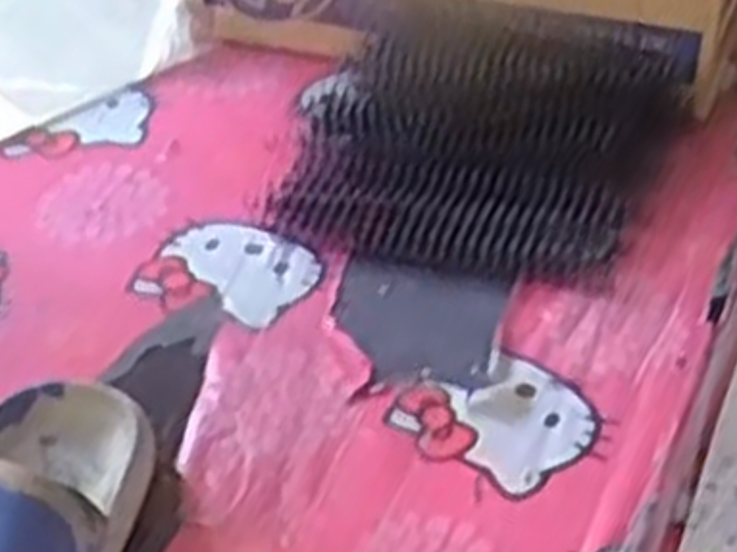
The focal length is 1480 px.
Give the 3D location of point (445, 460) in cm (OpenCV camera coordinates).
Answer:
(3.0, 7.2, 58.0)

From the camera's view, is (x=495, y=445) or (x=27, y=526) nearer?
(x=27, y=526)

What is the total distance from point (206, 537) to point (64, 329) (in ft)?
0.440

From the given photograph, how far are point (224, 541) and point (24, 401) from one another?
0.100 meters

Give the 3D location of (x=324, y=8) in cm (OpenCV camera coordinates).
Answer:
(-2.4, -14.8, 82.9)

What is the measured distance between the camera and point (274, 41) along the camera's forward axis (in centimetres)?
84.9

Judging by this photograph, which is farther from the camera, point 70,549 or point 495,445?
point 495,445

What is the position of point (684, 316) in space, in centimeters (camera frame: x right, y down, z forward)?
(13.9, 1.8, 64.9)

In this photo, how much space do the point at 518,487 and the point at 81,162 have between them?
0.316m

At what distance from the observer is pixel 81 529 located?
1.638 ft

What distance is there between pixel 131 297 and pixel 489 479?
0.195m

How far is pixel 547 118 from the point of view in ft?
2.410

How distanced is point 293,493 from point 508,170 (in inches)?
8.79

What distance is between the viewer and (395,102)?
759mm

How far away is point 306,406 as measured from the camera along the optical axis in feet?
1.987

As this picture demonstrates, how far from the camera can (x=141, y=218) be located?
724 mm

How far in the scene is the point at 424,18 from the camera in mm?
806

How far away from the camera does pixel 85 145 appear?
0.782 metres

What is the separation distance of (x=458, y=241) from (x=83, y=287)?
6.81 inches

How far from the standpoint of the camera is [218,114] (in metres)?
0.795
